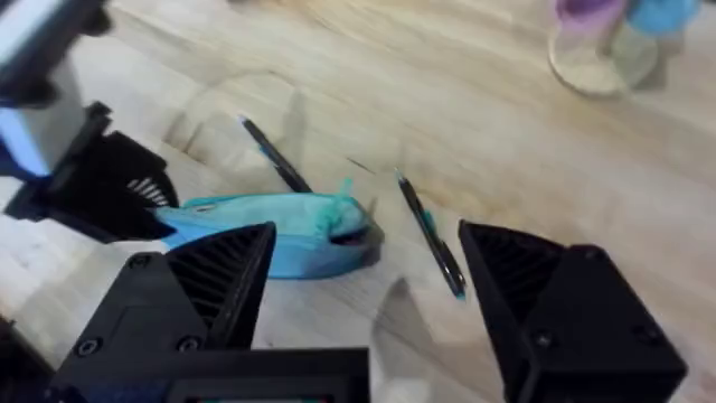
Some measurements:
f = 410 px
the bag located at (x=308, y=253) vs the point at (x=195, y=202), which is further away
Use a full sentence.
Of the bag located at (x=308, y=253) and the point at (x=195, y=202), the one farther from the camera is the point at (x=195, y=202).
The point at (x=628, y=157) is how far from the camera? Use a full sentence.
The point at (x=628, y=157) sits 39.4 centimeters from the camera.
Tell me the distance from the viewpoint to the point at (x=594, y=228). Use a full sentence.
In camera coordinates, the point at (x=594, y=228) has a depth of 38.3 centimeters.
